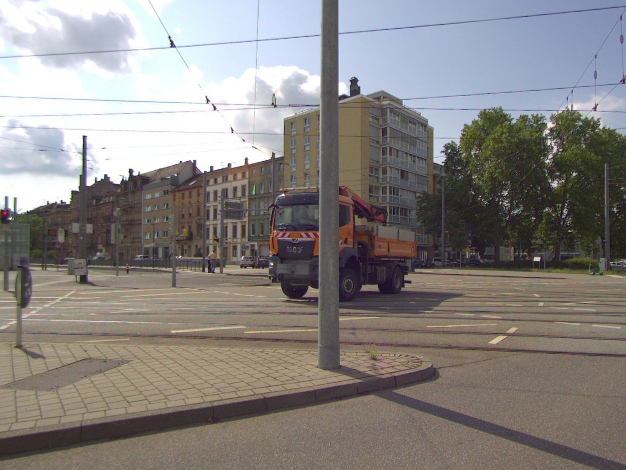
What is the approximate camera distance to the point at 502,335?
23.8 feet

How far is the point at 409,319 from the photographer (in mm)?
9075

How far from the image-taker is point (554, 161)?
171 ft

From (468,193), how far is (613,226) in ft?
71.8

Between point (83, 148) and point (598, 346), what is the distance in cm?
2541

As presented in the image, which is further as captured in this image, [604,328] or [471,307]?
[471,307]

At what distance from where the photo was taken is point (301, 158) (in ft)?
220

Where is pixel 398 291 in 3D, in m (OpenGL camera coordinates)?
(3.28, -2.08, -16.38)

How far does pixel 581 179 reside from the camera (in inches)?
1982

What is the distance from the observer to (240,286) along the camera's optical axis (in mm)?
18419

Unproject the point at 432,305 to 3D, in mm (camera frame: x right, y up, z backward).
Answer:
(3271, -1858, -11662)

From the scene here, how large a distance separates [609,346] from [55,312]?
1102 cm

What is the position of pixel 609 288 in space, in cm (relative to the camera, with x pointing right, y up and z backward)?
(1246, -216, -1779)

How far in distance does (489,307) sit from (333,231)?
8.02m

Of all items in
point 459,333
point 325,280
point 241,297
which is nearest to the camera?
point 325,280

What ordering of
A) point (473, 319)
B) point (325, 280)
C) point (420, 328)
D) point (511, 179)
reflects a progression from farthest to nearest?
point (511, 179) → point (473, 319) → point (420, 328) → point (325, 280)

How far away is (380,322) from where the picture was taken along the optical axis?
866cm

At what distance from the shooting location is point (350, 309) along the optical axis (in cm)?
1099

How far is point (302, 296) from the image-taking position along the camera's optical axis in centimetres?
1422

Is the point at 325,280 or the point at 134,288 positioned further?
the point at 134,288

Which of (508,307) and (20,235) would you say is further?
(20,235)

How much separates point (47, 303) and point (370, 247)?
999 centimetres

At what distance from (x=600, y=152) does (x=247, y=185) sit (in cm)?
5264
